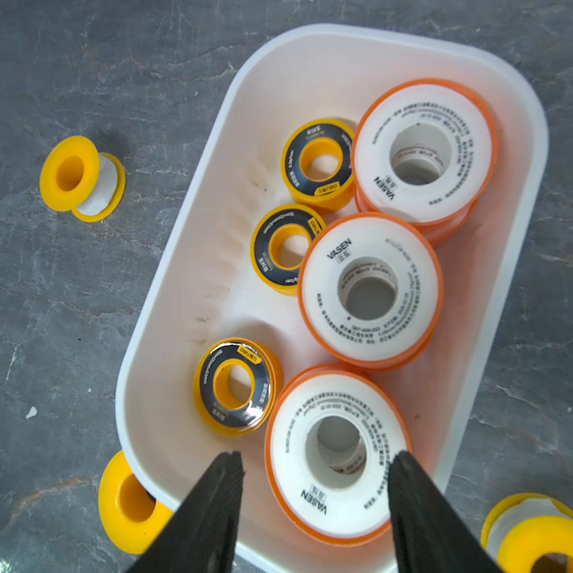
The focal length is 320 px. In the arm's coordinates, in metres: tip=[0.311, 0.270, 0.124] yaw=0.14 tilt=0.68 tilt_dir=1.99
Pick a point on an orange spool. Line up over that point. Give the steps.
Orange spool: pixel (334, 454)
Where the gripper would land: (342, 422)
Error right in the image ≈ -0.005 m
Error up in the image ≈ -0.017 m
Image right, in the arm's axes = (cos(yaw), sin(yaw)) = (cos(0.14), sin(0.14)) = (0.990, 0.140)
Image up, in the arm's axes = (-sin(yaw), cos(yaw)) = (-0.140, 0.990)
Move = error right × image right + error up × image up = -0.005 × (0.990, 0.140) + (-0.017) × (-0.140, 0.990) = (-0.003, -0.018) m
Goal = tip + move = (0.311, 0.270) + (-0.003, -0.018) = (0.308, 0.252) m
Distance to move = √((-0.003)² + (-0.018)²) = 0.018 m
Already lined up (within 0.02 m)? 0.018 < 0.02, so yes
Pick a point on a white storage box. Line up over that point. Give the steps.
White storage box: pixel (310, 79)
Where the gripper would land: (342, 422)
Error right in the image ≈ -0.019 m
Error up in the image ≈ 0.181 m
Image right, in the arm's axes = (cos(yaw), sin(yaw)) = (cos(0.14), sin(0.14)) = (0.990, 0.140)
Image up, in the arm's axes = (-sin(yaw), cos(yaw)) = (-0.140, 0.990)
Move = error right × image right + error up × image up = -0.019 × (0.990, 0.140) + 0.181 × (-0.140, 0.990) = (-0.044, 0.177) m
Goal = tip + move = (0.311, 0.270) + (-0.044, 0.177) = (0.267, 0.447) m
Distance to move = √((-0.044)² + 0.177²) = 0.182 m
Already lined up (within 0.02 m)? 0.182 ≥ 0.02, so no
